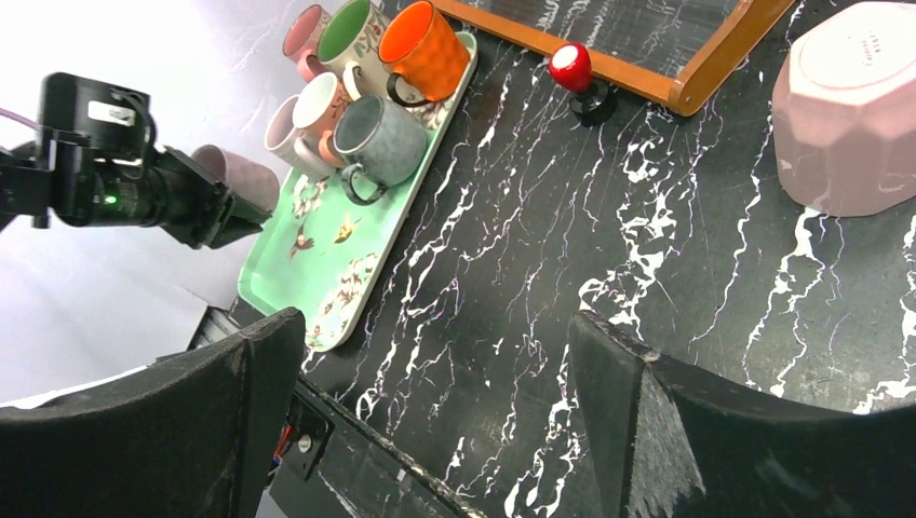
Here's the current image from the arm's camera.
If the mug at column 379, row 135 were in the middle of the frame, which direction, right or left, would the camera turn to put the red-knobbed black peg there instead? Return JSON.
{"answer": "right"}

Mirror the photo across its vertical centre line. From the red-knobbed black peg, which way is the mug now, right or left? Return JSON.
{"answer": "right"}

